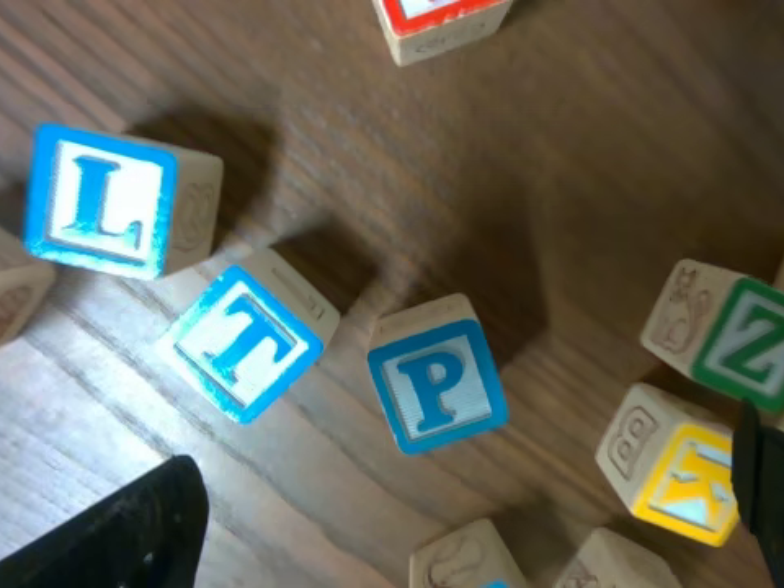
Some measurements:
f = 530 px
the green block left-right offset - 78 millimetres right.
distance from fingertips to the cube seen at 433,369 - 39 millimetres.
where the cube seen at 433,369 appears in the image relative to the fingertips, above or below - Above.
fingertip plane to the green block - 47 millimetres.
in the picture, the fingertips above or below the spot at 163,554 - Above.
